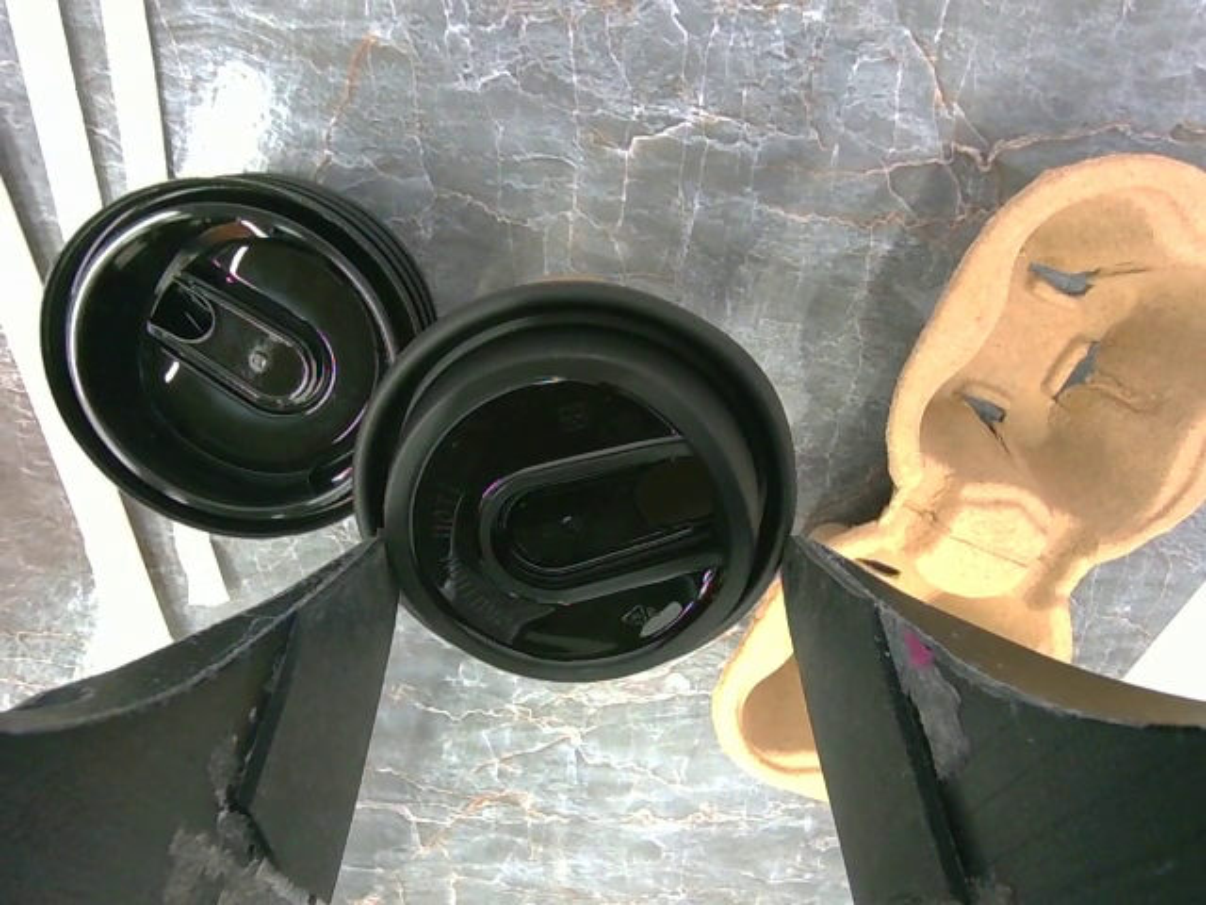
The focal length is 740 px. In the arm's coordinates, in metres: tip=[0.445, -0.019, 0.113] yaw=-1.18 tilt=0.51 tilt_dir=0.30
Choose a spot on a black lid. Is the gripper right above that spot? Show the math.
Black lid: pixel (575, 462)
Going straight down, the gripper lands at: (590, 557)
Error right in the picture ~ -0.003 m
Error up in the picture ~ 0.023 m
Picture right, in the arm's axes = (cos(yaw), sin(yaw)) = (cos(-1.18), sin(-1.18)) = (0.381, -0.925)
Picture up, in the arm's axes = (-sin(yaw), cos(yaw)) = (0.925, 0.381)
Move = error right * picture right + error up * picture up = -0.003 * (0.381, -0.925) + 0.023 * (0.925, 0.381) = (0.020, 0.012) m
Target = tip + move = (0.445, -0.019) + (0.020, 0.012) = (0.465, -0.007) m
Distance to move = sqrt(0.020**2 + 0.012**2) = 0.023 m
Lined up (within 0.02 m)? 0.023 >= 0.02, so no
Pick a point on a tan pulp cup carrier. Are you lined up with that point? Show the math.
Tan pulp cup carrier: pixel (1048, 415)
Going straight down, the gripper lands at: (590, 557)
Error right in the picture ~ 0.159 m
Error up in the picture ~ -0.004 m
Picture right, in the arm's axes = (cos(yaw), sin(yaw)) = (cos(-1.18), sin(-1.18)) = (0.381, -0.925)
Picture up, in the arm's axes = (-sin(yaw), cos(yaw)) = (0.925, 0.381)
Move = error right * picture right + error up * picture up = 0.159 * (0.381, -0.925) + (-0.004) * (0.925, 0.381) = (0.057, -0.149) m
Target = tip + move = (0.445, -0.019) + (0.057, -0.149) = (0.502, -0.168) m
Distance to move = sqrt(0.057**2 + (-0.149)**2) = 0.160 m
Lined up (within 0.02 m)? 0.160 >= 0.02, so no
